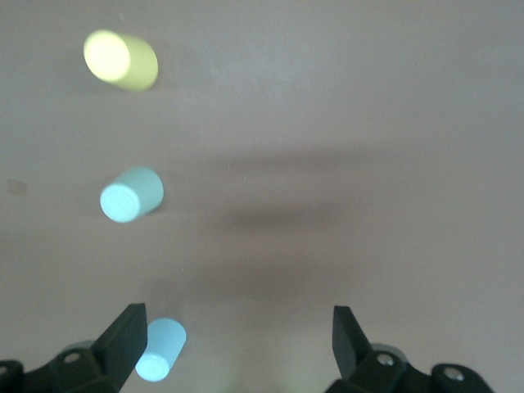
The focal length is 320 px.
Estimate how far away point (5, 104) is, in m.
0.485
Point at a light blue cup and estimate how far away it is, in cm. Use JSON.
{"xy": [135, 192], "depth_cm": 44.2}
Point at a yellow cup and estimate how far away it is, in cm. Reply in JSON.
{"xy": [123, 60], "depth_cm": 39.1}
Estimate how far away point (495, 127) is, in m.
0.493
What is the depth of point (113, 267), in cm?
56.1
